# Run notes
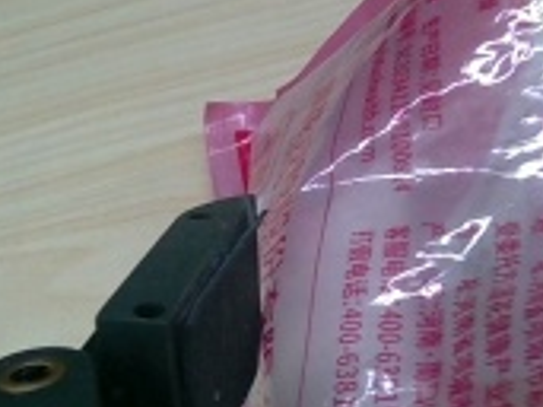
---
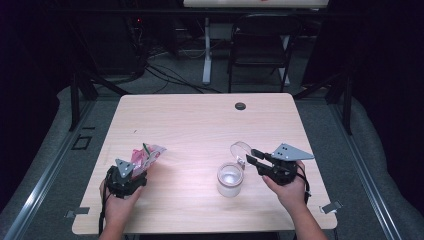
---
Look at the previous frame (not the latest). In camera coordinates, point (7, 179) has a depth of 229 millimetres.
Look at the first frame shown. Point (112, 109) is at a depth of 235 millimetres.
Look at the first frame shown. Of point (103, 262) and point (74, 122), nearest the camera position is point (103, 262).
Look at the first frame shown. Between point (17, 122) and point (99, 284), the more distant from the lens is point (17, 122).
